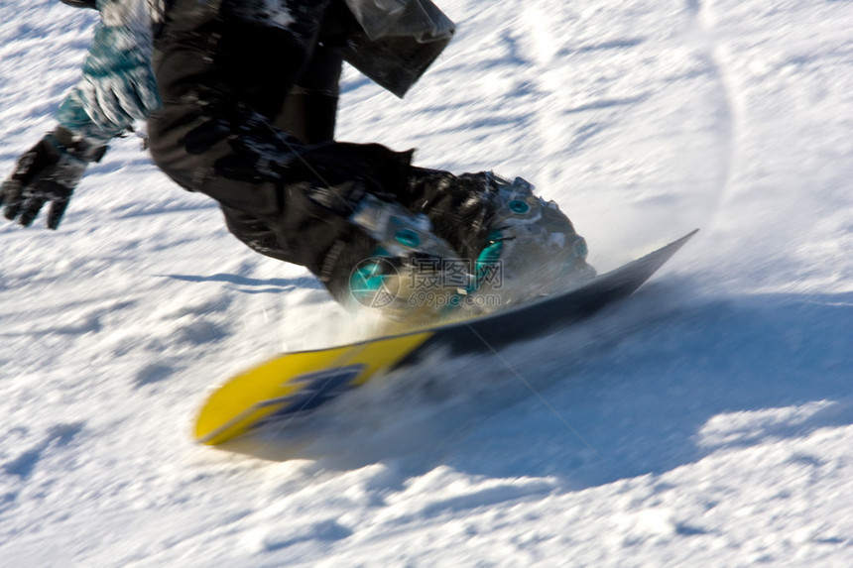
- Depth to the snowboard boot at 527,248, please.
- From the look of it, the snowboard boot at 527,248 is 3.37 m from the camera.
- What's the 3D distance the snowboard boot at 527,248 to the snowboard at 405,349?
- The distance of the snowboard boot at 527,248 from the snowboard at 405,349 is about 0.49 m.
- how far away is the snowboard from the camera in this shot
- The range from the camera to the snowboard is 3.13 m.
